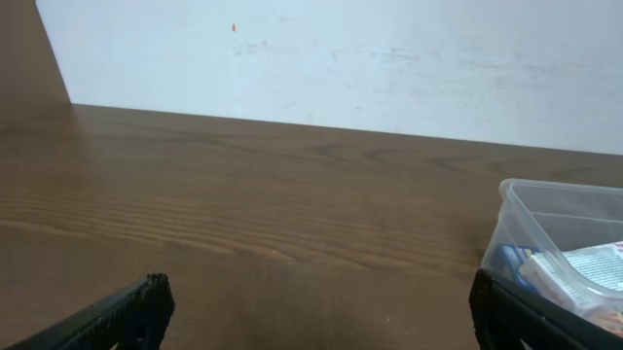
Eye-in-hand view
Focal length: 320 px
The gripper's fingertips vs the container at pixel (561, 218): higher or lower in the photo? lower
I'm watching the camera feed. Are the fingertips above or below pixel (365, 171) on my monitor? below
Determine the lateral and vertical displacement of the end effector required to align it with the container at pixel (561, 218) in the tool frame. right by 0.251 m / down by 0.107 m
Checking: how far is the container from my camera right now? 0.318 m
